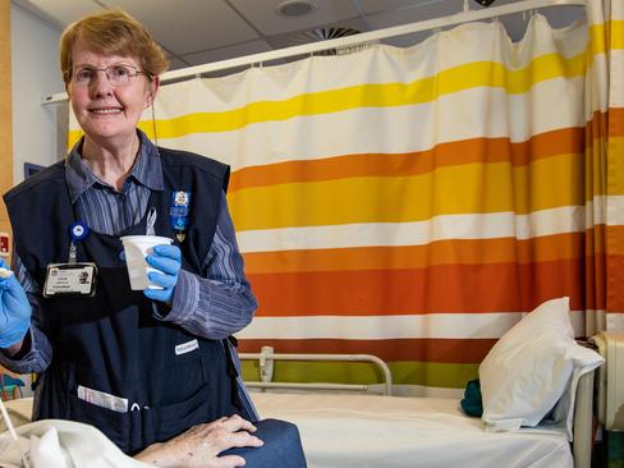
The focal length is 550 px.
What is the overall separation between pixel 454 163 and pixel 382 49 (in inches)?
28.7

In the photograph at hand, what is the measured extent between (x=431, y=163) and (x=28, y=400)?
2.22 m

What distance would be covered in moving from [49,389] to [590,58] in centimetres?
238

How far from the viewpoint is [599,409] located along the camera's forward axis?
1929 millimetres

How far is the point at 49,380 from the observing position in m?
1.28

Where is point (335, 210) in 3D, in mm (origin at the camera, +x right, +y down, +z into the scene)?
(123, -124, 2871)

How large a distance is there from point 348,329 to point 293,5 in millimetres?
1982

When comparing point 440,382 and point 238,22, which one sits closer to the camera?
point 440,382

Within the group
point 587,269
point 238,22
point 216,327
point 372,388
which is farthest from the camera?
point 238,22

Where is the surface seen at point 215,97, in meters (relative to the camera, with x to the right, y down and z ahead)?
(-0.56, -0.79, 3.18)

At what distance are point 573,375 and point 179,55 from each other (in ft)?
10.9

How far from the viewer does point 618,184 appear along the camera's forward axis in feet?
7.21

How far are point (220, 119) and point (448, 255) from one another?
1.51 m

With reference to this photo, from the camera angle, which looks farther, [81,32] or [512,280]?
[512,280]

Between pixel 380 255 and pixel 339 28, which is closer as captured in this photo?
pixel 380 255

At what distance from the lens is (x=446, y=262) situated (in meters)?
2.58

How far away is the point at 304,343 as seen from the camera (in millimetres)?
2905

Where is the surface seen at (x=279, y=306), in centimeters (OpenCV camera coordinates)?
(-18, 39, 296)

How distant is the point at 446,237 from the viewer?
2.58 metres

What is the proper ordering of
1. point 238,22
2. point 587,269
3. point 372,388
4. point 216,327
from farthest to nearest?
point 238,22 > point 372,388 > point 587,269 > point 216,327

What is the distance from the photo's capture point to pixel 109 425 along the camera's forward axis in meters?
1.19

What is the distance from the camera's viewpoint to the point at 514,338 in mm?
2116

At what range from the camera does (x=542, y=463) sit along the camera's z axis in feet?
6.06
